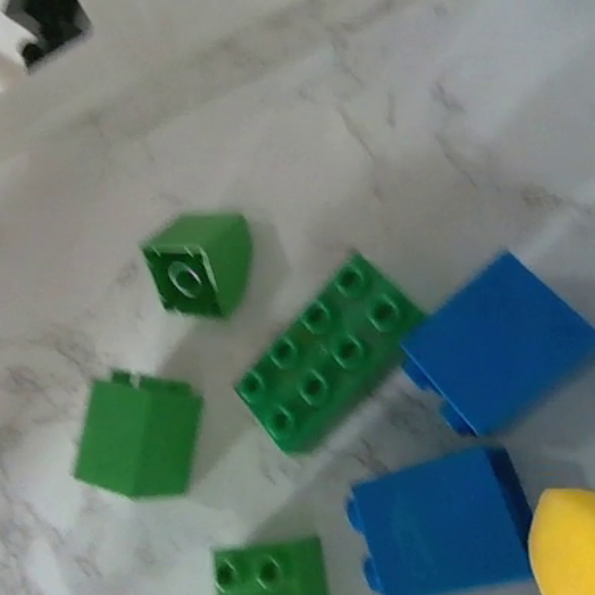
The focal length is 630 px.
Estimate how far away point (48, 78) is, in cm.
28.3
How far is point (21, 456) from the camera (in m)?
0.296
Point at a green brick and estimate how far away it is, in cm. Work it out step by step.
Location: (340, 348)
Endpoints: (267, 429), (396, 286)
Span in pixels = √((396 - 267)² + (429 - 286)²) = 193 px
True span ≈ 6.1 cm
Depth = focal length · true span / span in pixels = 630 · 6.1 / 193 = 19.9 cm
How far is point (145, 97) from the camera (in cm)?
30.7
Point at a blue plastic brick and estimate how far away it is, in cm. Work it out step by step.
Location: (505, 340)
Endpoints: (444, 397), (559, 297)
Span in pixels = √((559 - 444)² + (397 - 297)²) = 152 px
True span ≈ 3.8 cm
Depth = focal length · true span / span in pixels = 630 · 3.8 / 152 = 15.8 cm
